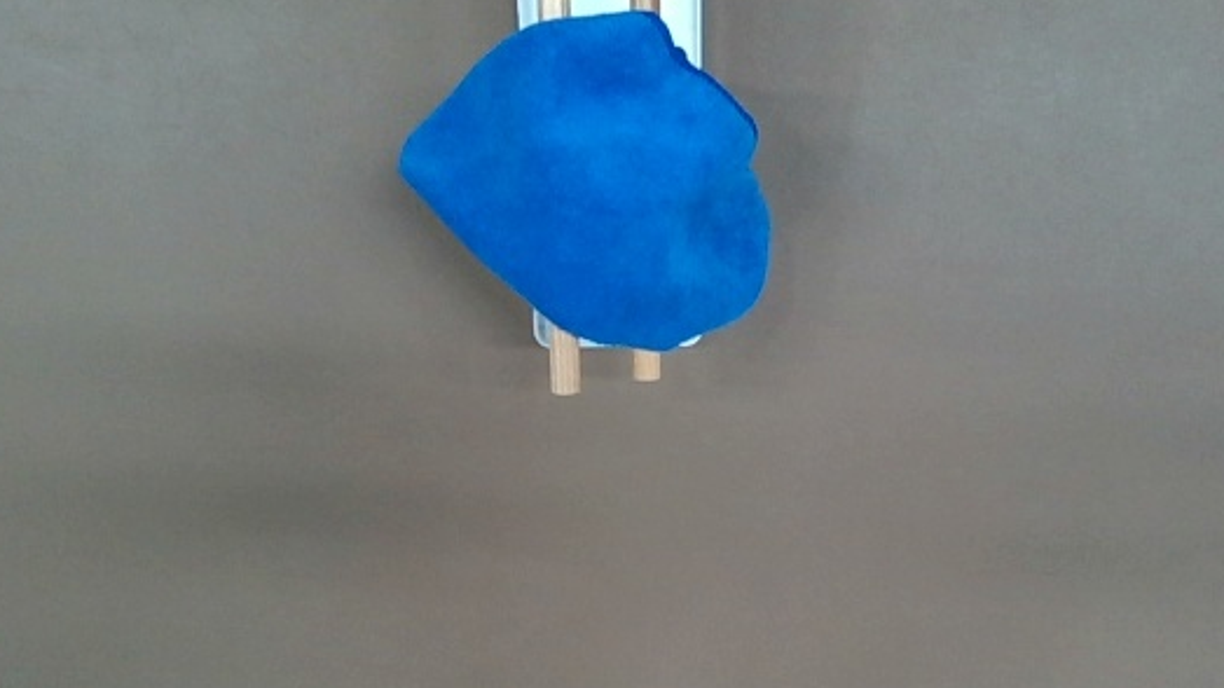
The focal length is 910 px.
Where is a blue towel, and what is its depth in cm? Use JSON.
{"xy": [586, 157], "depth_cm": 40.8}
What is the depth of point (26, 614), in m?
0.63
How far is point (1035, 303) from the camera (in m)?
0.56
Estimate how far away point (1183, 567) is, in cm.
60.9
